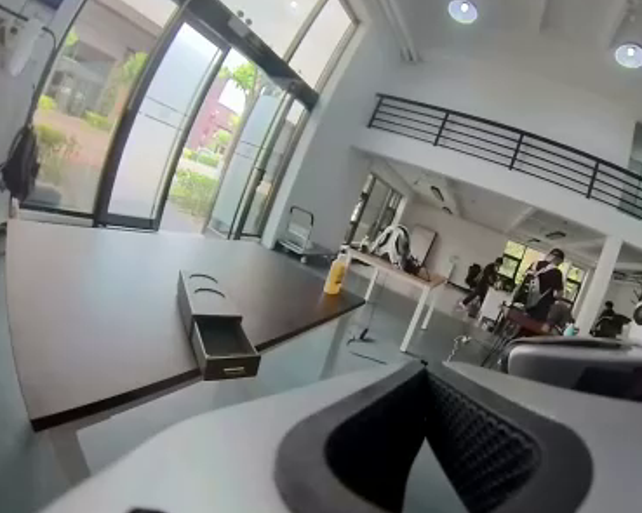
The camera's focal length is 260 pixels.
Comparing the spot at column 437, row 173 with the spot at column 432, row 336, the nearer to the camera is the spot at column 432, row 336.
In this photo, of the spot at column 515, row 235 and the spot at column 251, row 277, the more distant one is the spot at column 515, row 235.
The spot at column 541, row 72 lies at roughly 308 centimetres from the camera.
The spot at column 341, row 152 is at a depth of 493 centimetres.
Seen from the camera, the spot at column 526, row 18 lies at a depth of 274 centimetres.
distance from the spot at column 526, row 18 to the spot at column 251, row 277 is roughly 624 centimetres
